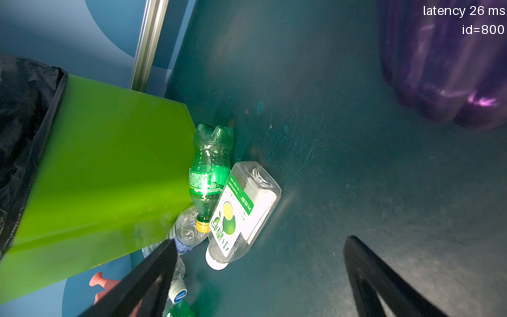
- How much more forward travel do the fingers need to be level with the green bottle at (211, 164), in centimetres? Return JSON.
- {"answer_cm": 16.0}
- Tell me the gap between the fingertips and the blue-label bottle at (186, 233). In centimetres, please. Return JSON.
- {"answer_cm": 24.0}
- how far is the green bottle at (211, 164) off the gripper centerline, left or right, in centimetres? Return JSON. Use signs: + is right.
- {"right_cm": -6.0}
